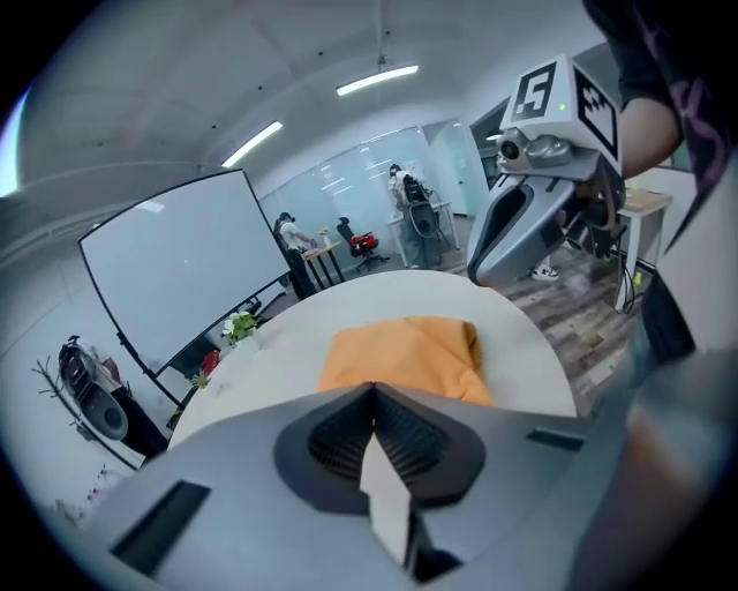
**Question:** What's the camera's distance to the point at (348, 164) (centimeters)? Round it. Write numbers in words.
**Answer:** Two hundred ninety-seven centimetres

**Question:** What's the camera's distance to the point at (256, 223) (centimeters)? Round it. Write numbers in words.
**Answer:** One hundred seven centimetres

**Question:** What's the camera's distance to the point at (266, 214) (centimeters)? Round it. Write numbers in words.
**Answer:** Three hundred forty centimetres

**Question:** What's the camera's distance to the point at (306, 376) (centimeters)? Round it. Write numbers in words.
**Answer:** Thirty-four centimetres

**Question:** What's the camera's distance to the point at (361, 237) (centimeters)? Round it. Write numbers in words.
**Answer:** Three hundred thirty centimetres

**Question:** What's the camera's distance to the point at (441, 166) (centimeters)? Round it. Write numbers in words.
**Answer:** Three hundred forty-two centimetres

